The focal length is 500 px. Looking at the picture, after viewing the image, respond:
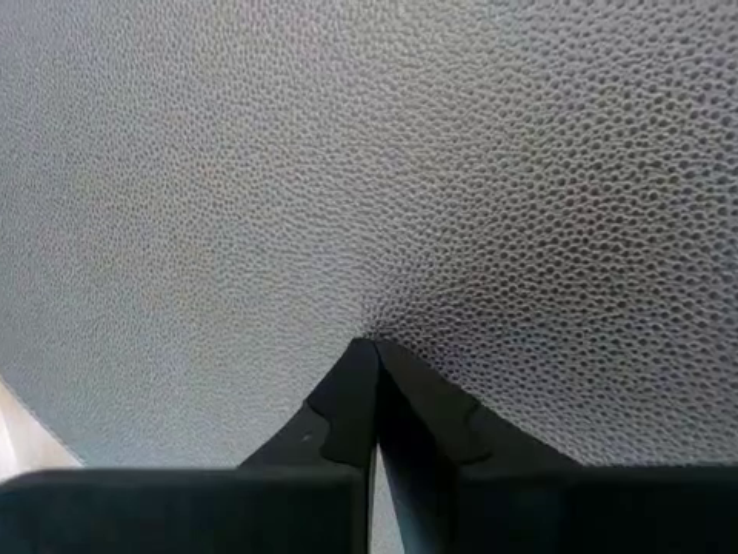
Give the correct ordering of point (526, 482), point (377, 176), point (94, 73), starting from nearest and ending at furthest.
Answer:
point (526, 482)
point (377, 176)
point (94, 73)

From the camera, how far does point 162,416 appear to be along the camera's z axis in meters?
0.145

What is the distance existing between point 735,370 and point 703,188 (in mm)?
29

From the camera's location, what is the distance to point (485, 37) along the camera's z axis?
0.276 feet

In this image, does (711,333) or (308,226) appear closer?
(711,333)

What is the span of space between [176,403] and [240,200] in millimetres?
67

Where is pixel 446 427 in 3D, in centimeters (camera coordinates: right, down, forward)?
(1.0, 2.0, 6.9)

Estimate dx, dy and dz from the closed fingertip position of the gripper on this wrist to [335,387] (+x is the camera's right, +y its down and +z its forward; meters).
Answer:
(-0.008, -0.001, -0.030)

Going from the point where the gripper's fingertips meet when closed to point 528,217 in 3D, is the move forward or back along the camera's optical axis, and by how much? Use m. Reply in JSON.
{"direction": "back", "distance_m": 0.020}

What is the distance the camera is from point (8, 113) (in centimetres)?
13.5

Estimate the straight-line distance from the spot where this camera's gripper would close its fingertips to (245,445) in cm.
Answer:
5.2

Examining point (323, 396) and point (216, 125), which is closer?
point (323, 396)

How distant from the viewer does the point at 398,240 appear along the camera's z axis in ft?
0.329

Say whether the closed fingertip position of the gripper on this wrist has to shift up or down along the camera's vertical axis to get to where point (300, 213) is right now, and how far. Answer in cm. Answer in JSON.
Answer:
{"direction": "up", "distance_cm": 3.3}

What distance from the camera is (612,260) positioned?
8.6 cm

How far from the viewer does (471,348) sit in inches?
3.94

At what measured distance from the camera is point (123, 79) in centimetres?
11.6

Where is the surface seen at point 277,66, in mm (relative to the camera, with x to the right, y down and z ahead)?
(-19, -42, 100)

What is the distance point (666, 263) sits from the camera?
8.3 cm

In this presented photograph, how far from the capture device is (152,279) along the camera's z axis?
13.1 centimetres

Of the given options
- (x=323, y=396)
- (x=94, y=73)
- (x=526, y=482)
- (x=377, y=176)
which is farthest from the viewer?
(x=94, y=73)

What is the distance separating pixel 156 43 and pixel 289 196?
0.154ft

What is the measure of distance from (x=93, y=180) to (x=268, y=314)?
62 millimetres

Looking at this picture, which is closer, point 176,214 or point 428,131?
point 428,131

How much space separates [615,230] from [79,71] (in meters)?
0.127

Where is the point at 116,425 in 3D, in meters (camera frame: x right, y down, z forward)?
(-0.082, 0.048, 0.156)

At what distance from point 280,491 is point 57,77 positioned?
0.135m
